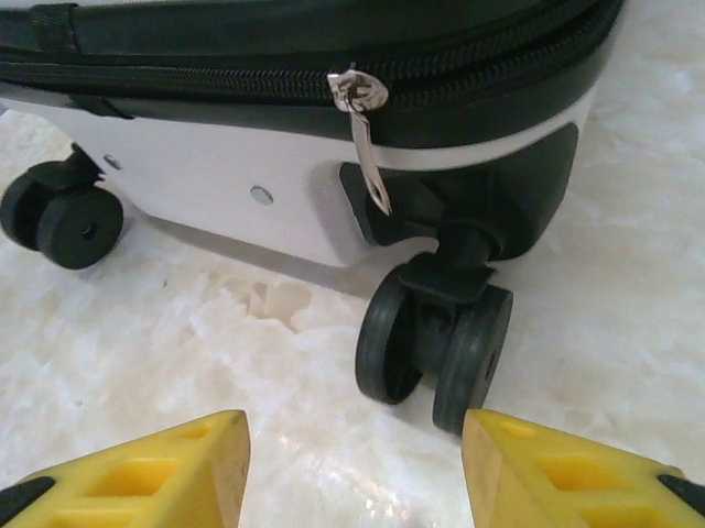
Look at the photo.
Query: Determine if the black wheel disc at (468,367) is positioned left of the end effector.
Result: no
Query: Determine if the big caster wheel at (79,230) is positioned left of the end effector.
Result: yes
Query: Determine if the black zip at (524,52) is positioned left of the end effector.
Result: no
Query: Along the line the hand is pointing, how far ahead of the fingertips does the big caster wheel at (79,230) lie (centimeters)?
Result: 18
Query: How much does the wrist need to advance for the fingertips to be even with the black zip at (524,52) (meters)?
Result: 0.04
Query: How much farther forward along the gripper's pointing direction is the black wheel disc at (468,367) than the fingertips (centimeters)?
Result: 4
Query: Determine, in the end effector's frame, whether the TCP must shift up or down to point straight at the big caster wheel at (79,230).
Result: down
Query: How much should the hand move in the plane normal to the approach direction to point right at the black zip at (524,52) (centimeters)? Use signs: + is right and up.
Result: [4, 7]
